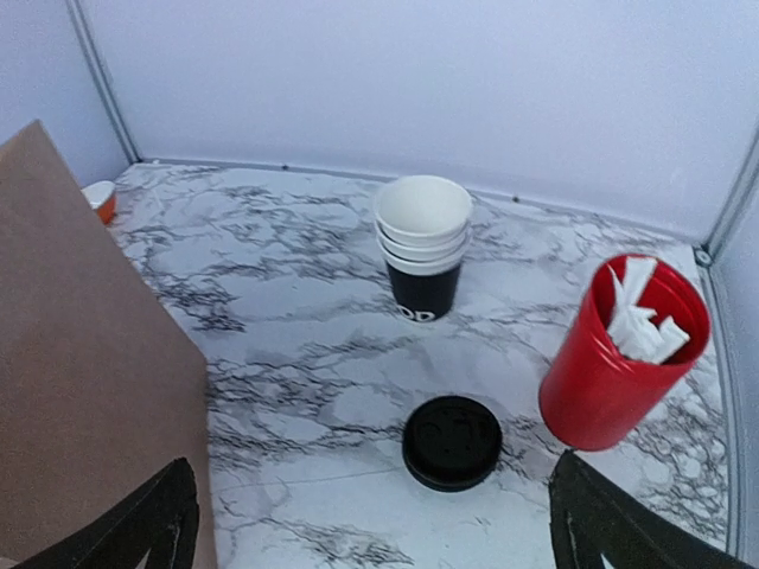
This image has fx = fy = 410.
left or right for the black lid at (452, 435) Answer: Right
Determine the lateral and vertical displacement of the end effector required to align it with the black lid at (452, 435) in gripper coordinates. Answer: 70 mm to the right, 172 mm down
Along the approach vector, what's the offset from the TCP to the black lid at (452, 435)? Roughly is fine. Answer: 173 mm
